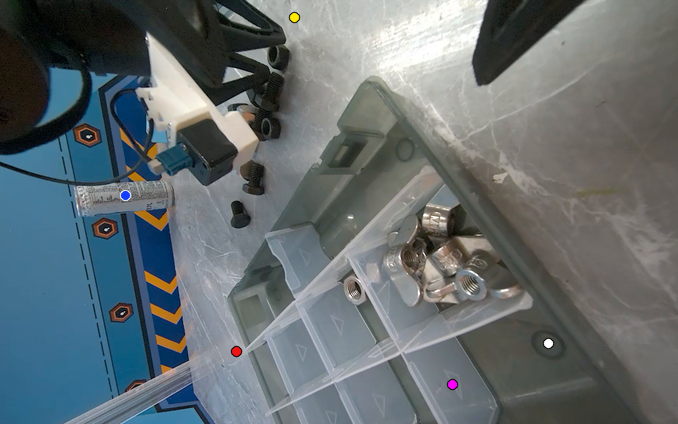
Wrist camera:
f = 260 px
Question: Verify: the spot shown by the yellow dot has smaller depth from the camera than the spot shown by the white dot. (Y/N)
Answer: N

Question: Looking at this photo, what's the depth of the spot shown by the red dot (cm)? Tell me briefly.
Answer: The depth is 45.6 centimeters.

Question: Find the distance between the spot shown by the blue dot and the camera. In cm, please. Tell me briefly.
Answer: Its depth is about 52.4 centimeters.

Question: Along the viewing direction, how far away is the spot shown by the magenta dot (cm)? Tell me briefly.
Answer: Somewhere near 15.1 centimeters.

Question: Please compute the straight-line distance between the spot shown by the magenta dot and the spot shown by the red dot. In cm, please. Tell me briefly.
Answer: Best guess: 41.3 centimeters.

